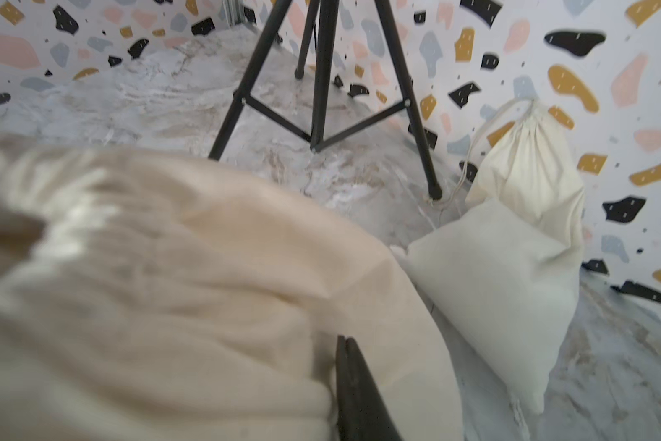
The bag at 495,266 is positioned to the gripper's right.
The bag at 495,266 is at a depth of 26.6 centimeters.
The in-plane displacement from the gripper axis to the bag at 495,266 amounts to 15.8 centimeters right and 8.9 centimeters down.
